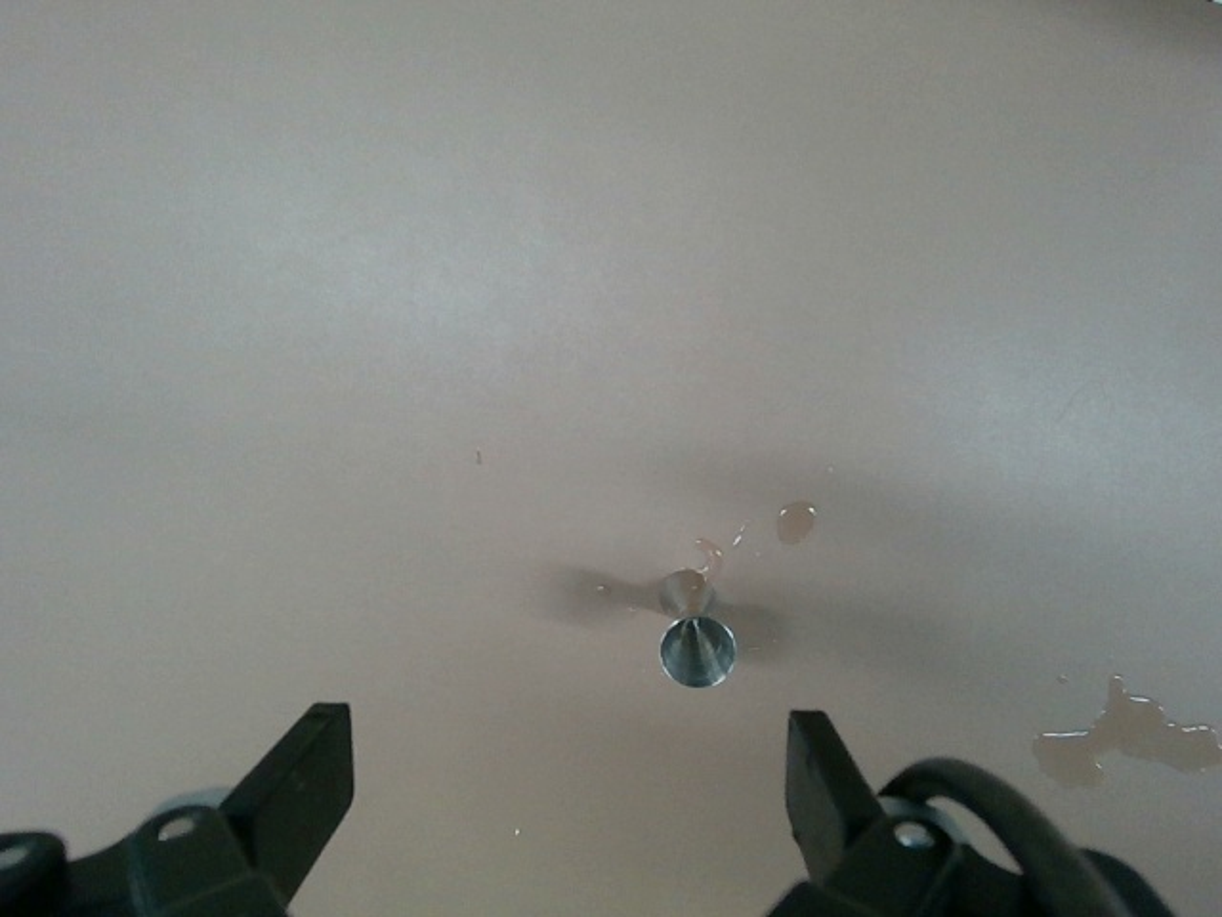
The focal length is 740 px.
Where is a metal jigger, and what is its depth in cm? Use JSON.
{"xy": [697, 644], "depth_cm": 47.9}
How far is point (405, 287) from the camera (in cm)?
55.4
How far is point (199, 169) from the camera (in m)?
0.547
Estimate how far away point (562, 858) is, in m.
0.608
